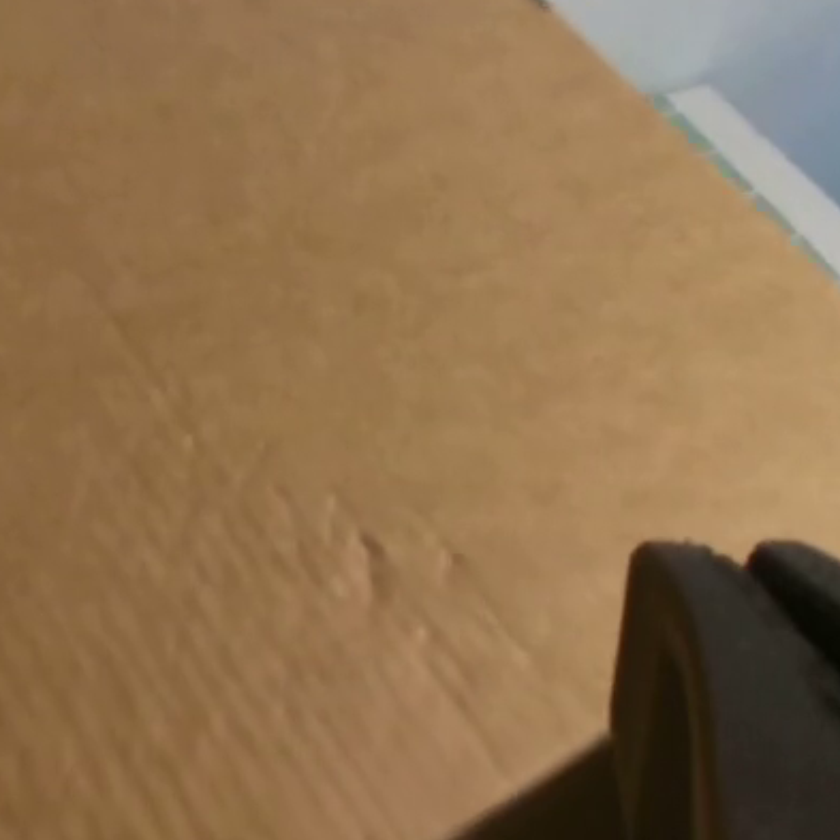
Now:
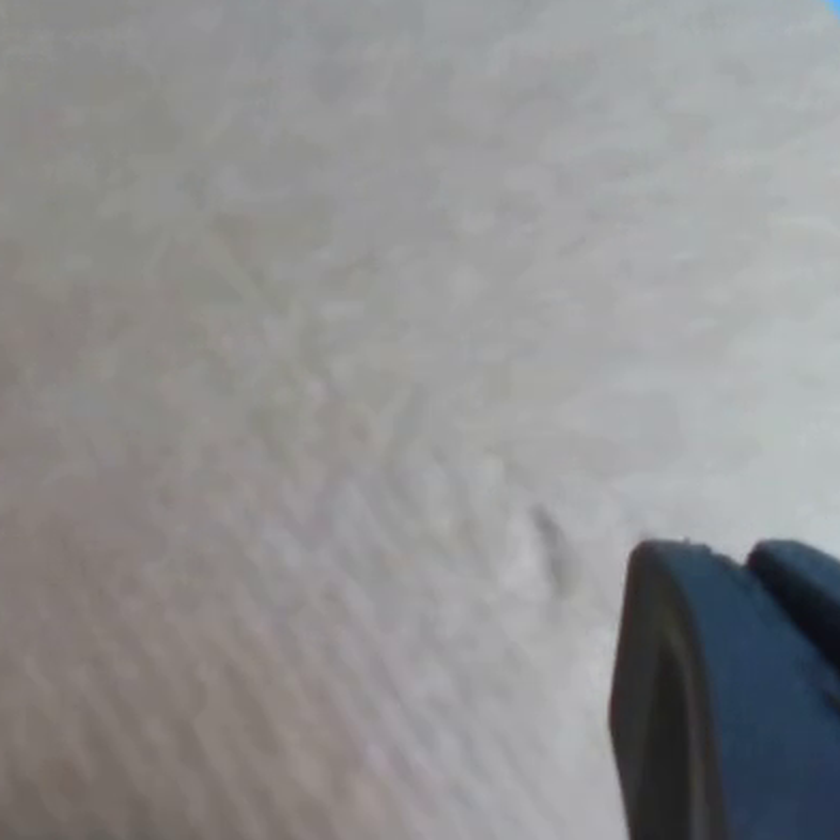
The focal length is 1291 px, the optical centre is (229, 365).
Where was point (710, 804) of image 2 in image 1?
on the gripper
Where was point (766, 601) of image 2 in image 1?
on the gripper
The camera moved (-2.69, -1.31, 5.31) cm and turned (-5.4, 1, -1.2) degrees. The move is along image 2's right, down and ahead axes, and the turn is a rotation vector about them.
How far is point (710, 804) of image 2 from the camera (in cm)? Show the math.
Same point in image 1: it moves with the camera, so can't triangulate
Depth by eye ≈ 7.6 cm
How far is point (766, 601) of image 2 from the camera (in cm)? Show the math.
Same point in image 1: it moves with the camera, so can't triangulate
Depth by eye ≈ 10.2 cm
